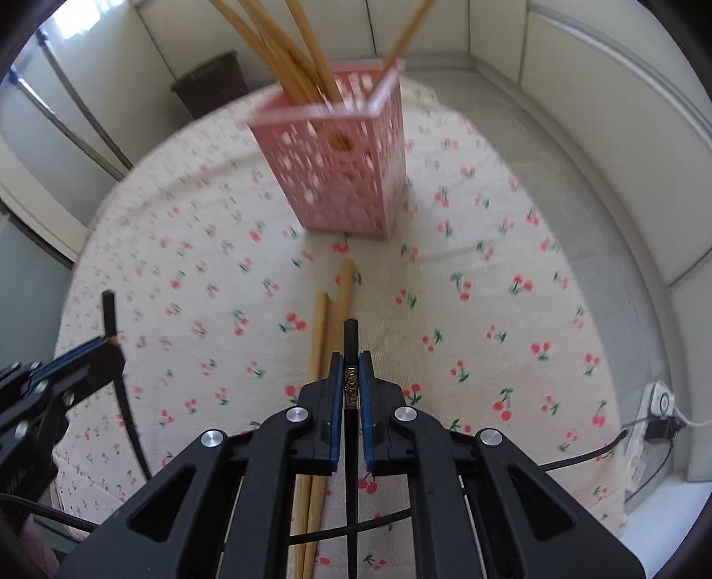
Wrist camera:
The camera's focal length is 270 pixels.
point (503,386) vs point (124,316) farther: Point (124,316).
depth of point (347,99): 14.9 cm.
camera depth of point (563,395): 12.1 cm.
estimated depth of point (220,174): 25.7 cm.
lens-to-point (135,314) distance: 20.4 cm.
